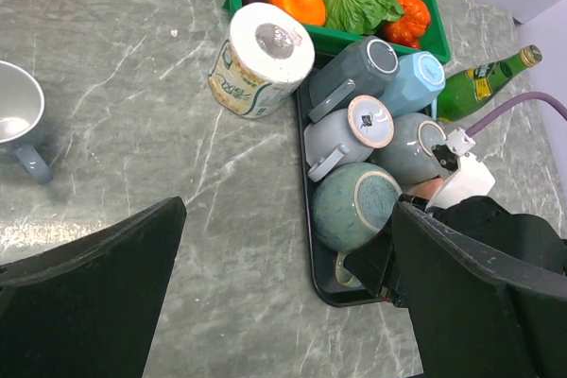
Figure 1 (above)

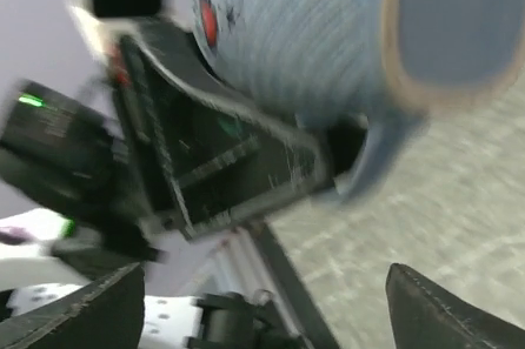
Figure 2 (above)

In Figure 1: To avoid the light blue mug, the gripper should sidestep right.
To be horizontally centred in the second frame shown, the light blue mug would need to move left.
